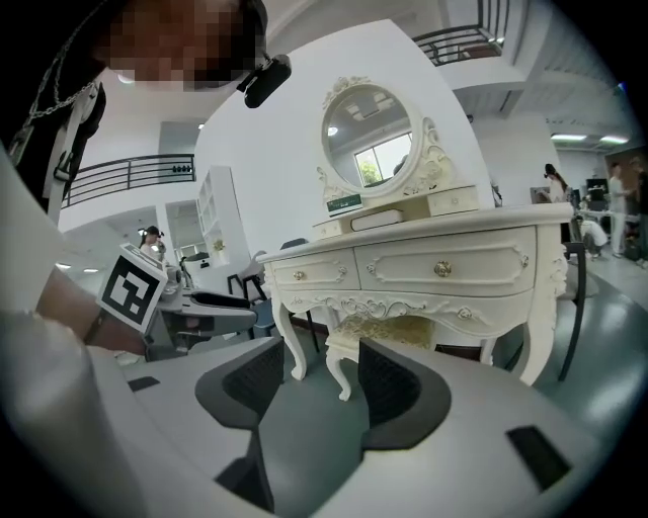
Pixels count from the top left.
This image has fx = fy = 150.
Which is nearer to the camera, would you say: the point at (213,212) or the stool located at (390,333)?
The stool located at (390,333) is nearer the lens.
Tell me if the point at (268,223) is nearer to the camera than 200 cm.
Yes
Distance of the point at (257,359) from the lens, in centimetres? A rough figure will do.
7 cm.
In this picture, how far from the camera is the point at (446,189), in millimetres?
381 mm or so.
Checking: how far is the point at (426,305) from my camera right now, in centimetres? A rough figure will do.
28 cm or so.
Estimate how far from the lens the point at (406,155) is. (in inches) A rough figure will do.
Approximately 20 in.
